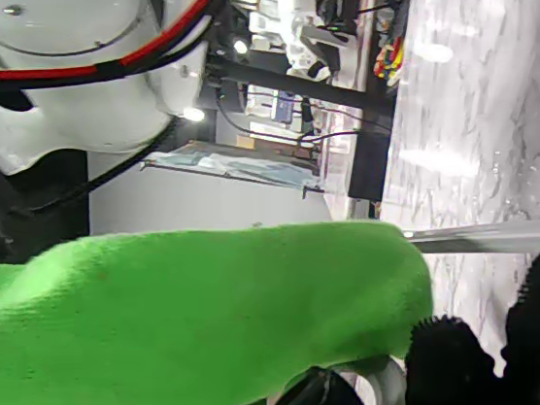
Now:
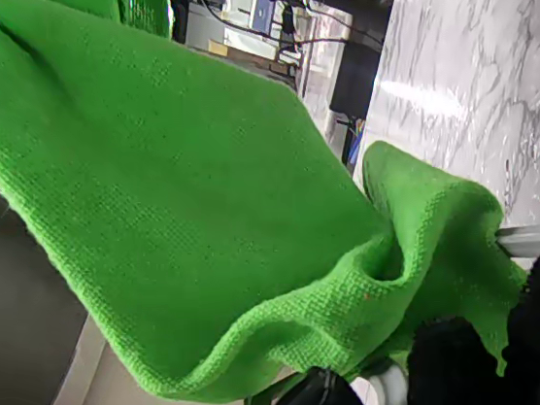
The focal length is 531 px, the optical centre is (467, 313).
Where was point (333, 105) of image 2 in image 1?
[352, 187]
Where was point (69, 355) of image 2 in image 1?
out of view
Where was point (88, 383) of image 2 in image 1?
out of view
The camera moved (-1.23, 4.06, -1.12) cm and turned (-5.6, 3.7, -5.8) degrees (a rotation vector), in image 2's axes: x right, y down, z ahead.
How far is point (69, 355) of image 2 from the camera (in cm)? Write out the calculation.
Match in image 1: out of view, so can't triangulate
Estimated depth ≈ 67.4 cm
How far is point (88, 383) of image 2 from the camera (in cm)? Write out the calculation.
Match in image 1: out of view, so can't triangulate
Estimated depth ≈ 66.5 cm
